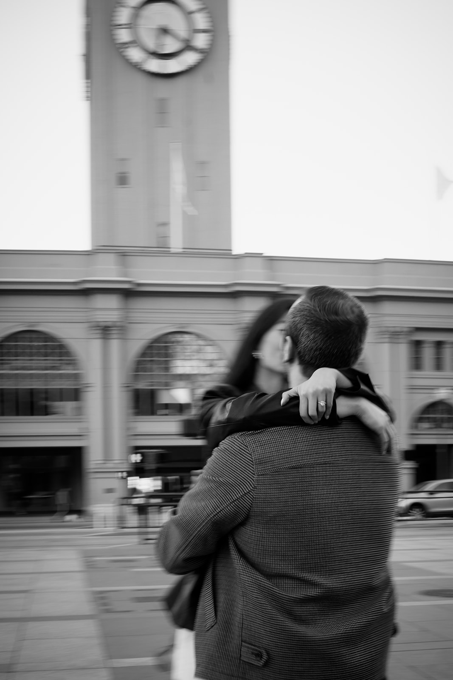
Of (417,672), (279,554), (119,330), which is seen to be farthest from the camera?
(119,330)

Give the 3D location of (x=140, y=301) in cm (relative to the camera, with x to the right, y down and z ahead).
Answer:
(-412, -181, 3775)

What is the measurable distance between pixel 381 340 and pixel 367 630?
38.4 m

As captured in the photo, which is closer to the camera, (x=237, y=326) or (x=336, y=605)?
(x=336, y=605)

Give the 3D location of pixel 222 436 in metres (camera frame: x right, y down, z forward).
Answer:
(-0.01, 0.26, 2.09)

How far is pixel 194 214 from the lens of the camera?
4403cm

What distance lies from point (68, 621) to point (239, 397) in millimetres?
5155

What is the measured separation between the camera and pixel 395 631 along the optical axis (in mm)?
2209

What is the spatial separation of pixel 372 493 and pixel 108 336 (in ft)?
115

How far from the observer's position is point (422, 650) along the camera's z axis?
546cm

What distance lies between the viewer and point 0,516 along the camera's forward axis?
37.8m

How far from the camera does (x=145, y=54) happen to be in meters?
44.8

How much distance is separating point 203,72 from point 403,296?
17562mm

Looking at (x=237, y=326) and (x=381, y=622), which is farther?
(x=237, y=326)

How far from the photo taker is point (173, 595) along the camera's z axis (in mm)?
2234

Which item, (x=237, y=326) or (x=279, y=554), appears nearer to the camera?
(x=279, y=554)

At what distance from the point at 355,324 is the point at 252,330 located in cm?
82

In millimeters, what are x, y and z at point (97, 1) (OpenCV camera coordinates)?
(-7288, -19134, 44781)

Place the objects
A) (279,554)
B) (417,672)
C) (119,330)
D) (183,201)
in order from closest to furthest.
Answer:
(279,554) < (417,672) < (119,330) < (183,201)

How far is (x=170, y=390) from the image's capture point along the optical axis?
121ft

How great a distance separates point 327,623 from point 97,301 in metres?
35.5

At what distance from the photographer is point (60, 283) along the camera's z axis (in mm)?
36688

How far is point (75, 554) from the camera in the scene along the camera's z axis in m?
13.7
